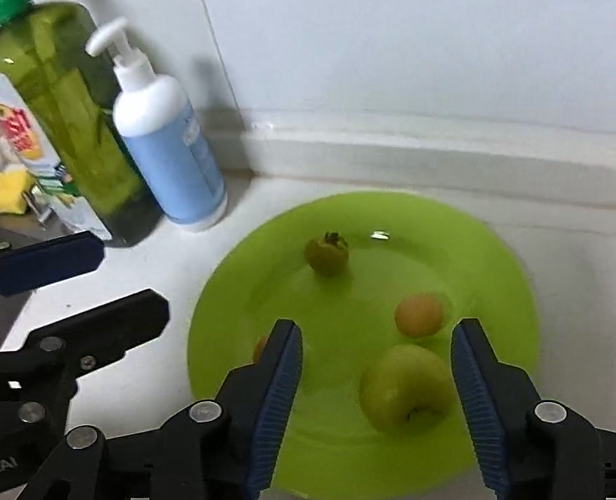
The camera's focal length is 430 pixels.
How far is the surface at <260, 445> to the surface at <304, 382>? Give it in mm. Around 186 mm
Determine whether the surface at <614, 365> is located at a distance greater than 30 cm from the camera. No
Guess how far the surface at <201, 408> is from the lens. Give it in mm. Around 84 mm
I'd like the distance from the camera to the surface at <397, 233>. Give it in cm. Around 31 cm
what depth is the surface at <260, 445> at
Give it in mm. Around 80 mm
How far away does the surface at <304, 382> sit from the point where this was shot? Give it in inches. Around 10 in
